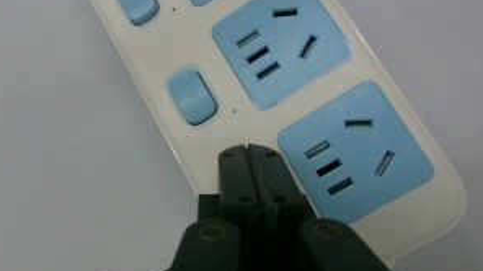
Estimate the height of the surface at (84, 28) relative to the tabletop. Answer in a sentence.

Measured up from the tabletop, the surface at (84, 28) is at 0.0 centimeters.

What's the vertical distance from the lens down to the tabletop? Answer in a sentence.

The camera is 14.2 centimeters above the tabletop.

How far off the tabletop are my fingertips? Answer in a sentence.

The tool tip's height over the tabletop is 3.0 centimeters.

